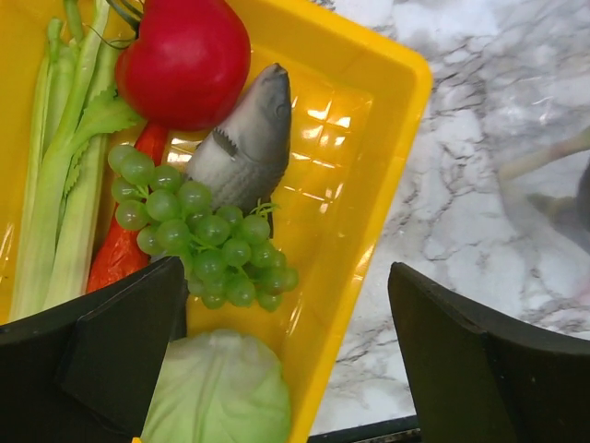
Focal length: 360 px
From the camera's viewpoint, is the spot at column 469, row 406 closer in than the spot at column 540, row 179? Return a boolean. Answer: true
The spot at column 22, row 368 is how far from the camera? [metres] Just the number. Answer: 0.064
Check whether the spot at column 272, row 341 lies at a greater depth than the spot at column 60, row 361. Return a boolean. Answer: true
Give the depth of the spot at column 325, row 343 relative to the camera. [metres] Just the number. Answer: 0.238
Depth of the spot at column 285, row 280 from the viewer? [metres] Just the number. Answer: 0.254
